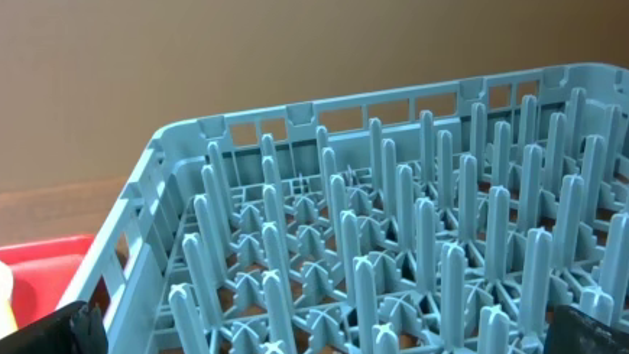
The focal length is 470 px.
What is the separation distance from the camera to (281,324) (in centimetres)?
30.3

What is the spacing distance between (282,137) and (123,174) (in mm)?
248

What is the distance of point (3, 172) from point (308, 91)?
0.405 metres

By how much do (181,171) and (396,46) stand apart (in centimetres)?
30.8

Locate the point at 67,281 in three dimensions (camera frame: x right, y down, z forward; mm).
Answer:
(-244, 102, 470)

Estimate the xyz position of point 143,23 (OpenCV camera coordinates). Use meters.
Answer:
(-0.199, -0.179, 0.540)

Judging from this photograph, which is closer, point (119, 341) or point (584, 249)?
point (119, 341)

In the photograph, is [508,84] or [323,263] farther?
[508,84]

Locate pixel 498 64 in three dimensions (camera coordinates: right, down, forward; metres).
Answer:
(0.244, -0.150, 0.610)

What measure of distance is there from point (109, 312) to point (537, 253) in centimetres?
25.9

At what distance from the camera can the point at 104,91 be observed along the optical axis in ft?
1.871

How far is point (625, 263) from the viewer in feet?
0.971

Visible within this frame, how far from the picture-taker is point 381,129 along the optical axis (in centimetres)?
46.0

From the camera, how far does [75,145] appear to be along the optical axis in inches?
23.47

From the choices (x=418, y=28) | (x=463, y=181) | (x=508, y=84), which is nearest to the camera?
(x=463, y=181)

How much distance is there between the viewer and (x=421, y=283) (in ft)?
1.146

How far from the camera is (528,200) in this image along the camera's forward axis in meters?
0.406

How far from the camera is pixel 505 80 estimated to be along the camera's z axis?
49.0 cm

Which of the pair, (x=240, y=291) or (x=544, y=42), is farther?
(x=544, y=42)

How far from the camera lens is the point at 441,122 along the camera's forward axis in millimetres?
496

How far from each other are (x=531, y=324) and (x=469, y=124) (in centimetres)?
24.8

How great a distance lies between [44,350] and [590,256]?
0.388m

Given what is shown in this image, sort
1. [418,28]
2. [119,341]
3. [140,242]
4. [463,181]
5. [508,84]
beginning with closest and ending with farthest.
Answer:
[119,341] < [140,242] < [463,181] < [508,84] < [418,28]
